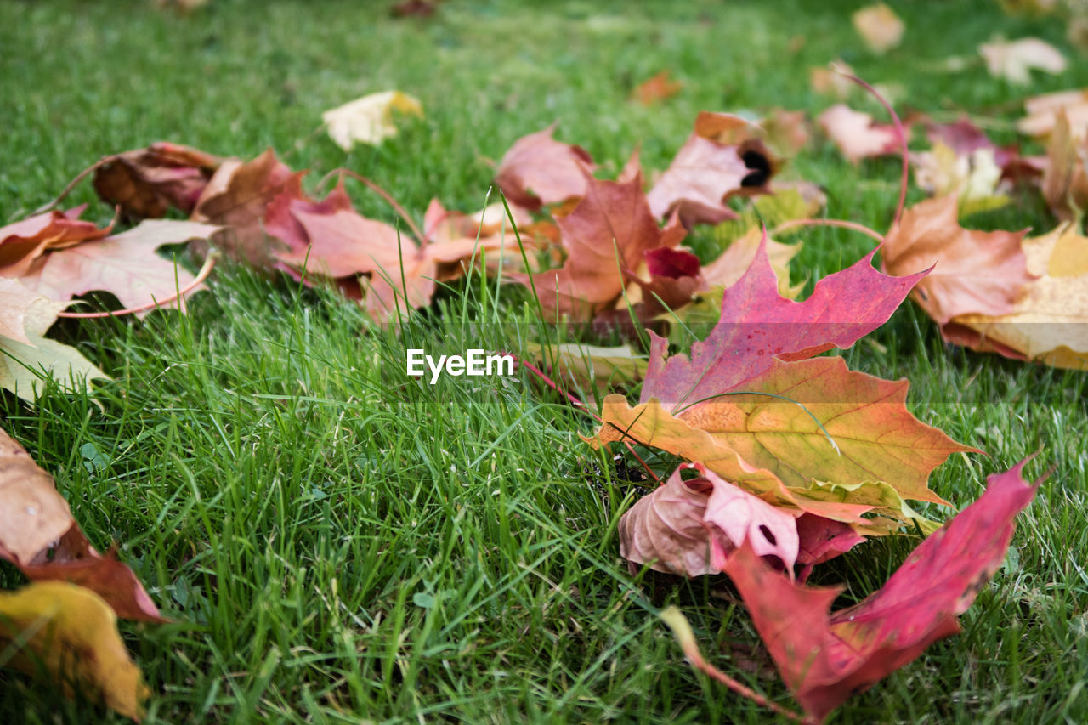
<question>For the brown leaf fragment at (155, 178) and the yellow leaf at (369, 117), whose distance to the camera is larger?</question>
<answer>The yellow leaf</answer>
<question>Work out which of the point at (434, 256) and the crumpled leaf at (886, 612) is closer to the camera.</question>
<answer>The crumpled leaf at (886, 612)</answer>
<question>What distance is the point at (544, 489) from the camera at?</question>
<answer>About 52.0 cm</answer>
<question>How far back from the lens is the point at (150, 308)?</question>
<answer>About 62.0 cm</answer>
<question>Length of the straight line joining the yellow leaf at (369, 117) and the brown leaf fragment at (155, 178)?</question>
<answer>About 25.7 cm</answer>
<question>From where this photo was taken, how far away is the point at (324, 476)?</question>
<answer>About 52.8 cm</answer>
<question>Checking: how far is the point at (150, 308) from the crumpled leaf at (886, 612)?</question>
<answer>About 42.2 cm</answer>
